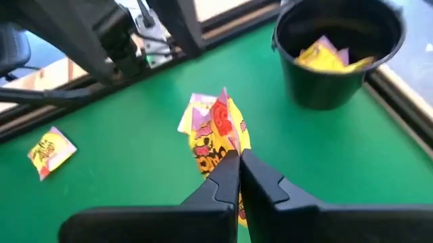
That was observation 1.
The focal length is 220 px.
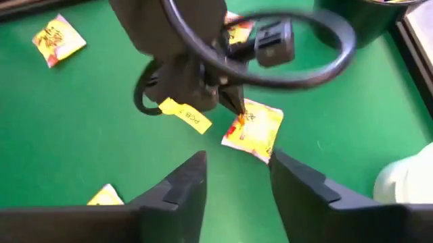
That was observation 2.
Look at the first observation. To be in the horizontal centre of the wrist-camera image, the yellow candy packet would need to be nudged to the right.
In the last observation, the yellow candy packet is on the left.
